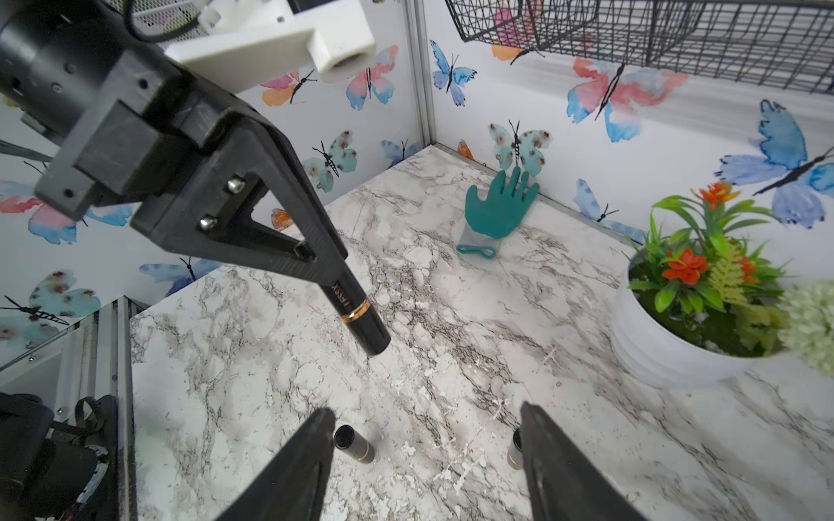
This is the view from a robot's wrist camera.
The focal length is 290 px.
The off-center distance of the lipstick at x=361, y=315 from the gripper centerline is 3.4 cm to the left.
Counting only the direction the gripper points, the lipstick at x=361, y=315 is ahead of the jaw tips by 7.4 cm.
